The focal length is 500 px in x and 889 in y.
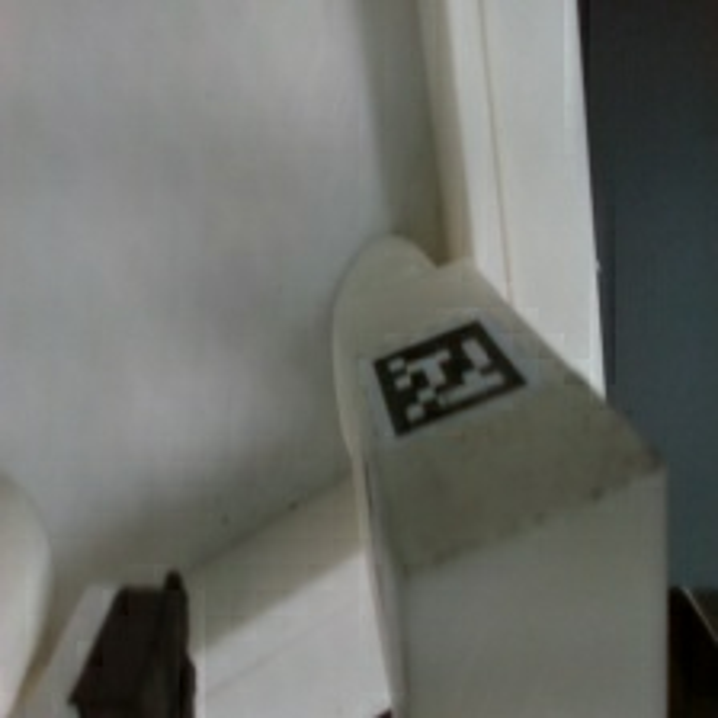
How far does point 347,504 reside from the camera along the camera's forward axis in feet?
0.454

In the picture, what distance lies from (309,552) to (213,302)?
4.5cm

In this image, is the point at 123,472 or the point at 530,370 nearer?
the point at 530,370

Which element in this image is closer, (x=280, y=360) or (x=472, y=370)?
(x=472, y=370)

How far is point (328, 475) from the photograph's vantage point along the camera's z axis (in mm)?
146

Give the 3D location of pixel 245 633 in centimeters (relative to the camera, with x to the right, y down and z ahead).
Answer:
(-2.9, 3.8, 12.2)

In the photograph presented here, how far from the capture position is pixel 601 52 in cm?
14.2

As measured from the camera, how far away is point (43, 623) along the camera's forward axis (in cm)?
13.5

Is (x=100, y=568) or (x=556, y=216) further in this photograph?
(x=100, y=568)

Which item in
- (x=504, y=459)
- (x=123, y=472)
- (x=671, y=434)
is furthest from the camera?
(x=671, y=434)

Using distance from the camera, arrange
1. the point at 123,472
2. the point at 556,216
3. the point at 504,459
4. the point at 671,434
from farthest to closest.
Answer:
the point at 671,434 → the point at 123,472 → the point at 556,216 → the point at 504,459

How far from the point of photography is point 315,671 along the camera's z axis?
12.4 centimetres

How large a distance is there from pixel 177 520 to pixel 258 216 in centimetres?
5.3

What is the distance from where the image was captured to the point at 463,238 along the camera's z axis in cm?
12.3

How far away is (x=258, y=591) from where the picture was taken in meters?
0.128

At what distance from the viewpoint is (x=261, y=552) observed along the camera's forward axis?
0.139 meters

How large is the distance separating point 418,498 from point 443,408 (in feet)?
0.048

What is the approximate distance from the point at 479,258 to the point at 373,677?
0.209 feet

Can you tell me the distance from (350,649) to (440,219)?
0.068 meters

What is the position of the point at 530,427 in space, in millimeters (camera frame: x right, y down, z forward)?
(21, 5, 65)

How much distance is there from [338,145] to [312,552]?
60mm

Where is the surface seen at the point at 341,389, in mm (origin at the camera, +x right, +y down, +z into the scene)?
(-6, 5, 133)

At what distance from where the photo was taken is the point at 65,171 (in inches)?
4.86
